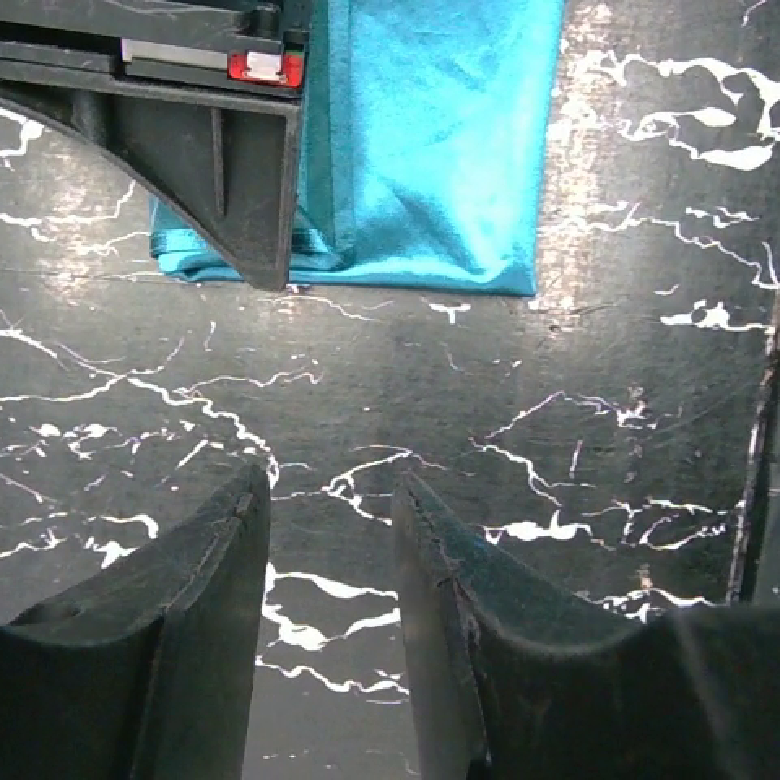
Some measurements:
Is the gripper lined up with the cloth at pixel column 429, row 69 to within 0.02 m? Yes or no?
=> No.
how much further forward from the fingertips to the cloth
=> Around 0.19 m.
